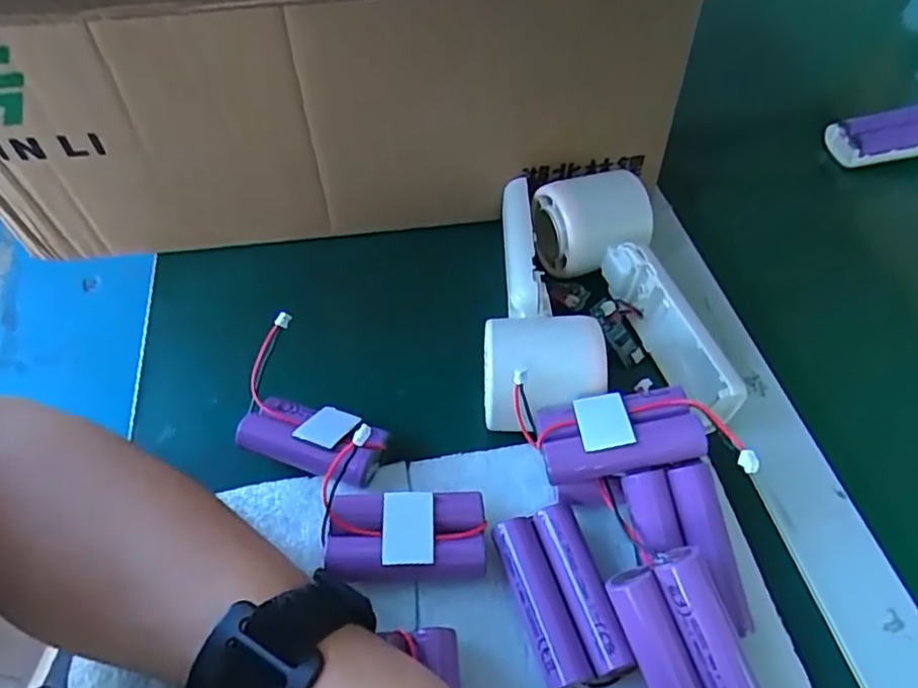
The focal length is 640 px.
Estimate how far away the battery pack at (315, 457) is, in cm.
30.3
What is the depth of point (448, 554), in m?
0.259
